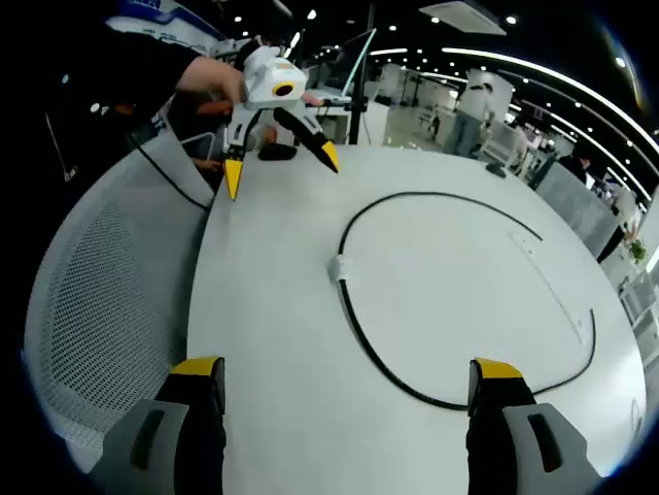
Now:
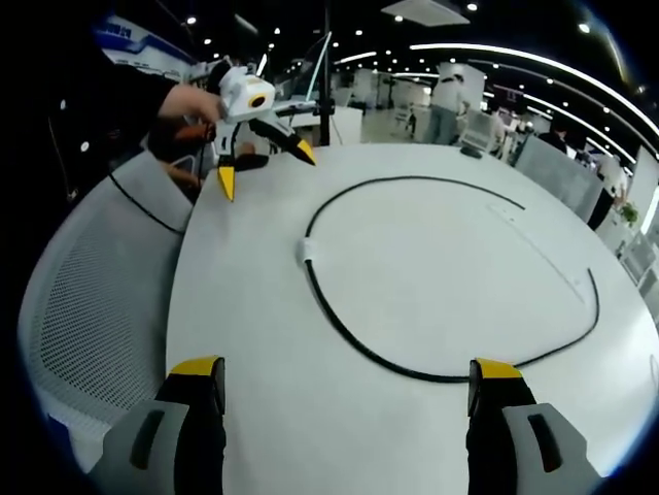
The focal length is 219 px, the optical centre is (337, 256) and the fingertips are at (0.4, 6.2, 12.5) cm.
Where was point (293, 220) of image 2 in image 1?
[324, 229]
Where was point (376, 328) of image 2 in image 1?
[400, 352]
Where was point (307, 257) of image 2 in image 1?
[341, 276]
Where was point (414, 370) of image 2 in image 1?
[424, 394]
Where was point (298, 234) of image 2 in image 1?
[330, 246]
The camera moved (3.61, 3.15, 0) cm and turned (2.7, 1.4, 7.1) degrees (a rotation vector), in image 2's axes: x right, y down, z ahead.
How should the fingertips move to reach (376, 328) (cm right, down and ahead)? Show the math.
Match in image 1: (400, 352)
Lens distortion: too large to triangulate
Depth ≈ 19.2 cm
Right of the camera ≈ 3.6 cm
Down from the camera ≈ 6.7 cm
From the fingertips = (right, down, depth) - fingertips = (3.6, 6.7, 19.2) - (0.4, 6.2, 12.5) = (3.2, 0.5, 6.7) cm
Between the fingers? no
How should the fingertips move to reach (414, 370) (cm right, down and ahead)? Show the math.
Match in image 1: (424, 394)
Lens distortion: too large to triangulate
Depth ≈ 15.9 cm
Right of the camera ≈ 6.5 cm
Down from the camera ≈ 9.7 cm
From the fingertips = (right, down, depth) - fingertips = (6.5, 9.7, 15.9) - (0.4, 6.2, 12.5) = (6.1, 3.5, 3.4) cm
Between the fingers? no
